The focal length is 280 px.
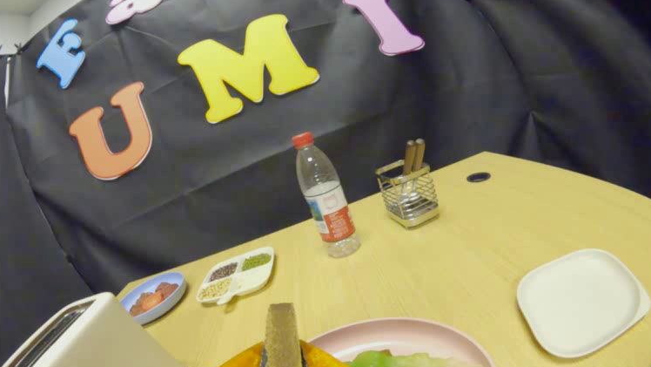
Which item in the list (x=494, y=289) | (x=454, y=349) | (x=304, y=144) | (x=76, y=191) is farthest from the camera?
(x=76, y=191)

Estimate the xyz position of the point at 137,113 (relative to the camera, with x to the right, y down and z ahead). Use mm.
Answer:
(-575, -277, 715)

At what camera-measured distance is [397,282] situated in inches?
13.93

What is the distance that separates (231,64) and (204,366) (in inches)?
33.90

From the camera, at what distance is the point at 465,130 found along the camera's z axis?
2.829ft

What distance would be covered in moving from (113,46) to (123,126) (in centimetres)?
38.0

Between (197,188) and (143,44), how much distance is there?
2.058 feet

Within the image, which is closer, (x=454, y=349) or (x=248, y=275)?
(x=454, y=349)

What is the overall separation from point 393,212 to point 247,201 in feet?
1.52

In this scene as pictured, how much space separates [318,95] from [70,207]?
0.93m

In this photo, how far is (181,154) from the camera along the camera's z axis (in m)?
0.76

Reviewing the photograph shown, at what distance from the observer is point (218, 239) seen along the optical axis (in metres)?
0.80

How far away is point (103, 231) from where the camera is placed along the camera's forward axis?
2.310 feet

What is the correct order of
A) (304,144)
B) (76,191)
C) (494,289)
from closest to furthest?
(494,289) → (304,144) → (76,191)

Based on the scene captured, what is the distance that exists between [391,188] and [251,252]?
0.32 meters

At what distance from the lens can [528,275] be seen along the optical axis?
23.8 centimetres

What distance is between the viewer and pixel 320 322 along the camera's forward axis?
31.5cm

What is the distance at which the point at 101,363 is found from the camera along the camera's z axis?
0.402ft

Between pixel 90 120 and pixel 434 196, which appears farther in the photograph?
pixel 90 120

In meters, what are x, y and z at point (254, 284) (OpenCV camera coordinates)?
(-0.118, 0.195, 0.435)

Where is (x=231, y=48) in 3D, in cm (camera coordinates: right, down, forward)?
(-27.4, -49.5, 74.3)

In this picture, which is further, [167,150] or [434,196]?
[167,150]

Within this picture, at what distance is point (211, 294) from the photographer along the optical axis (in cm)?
43.6
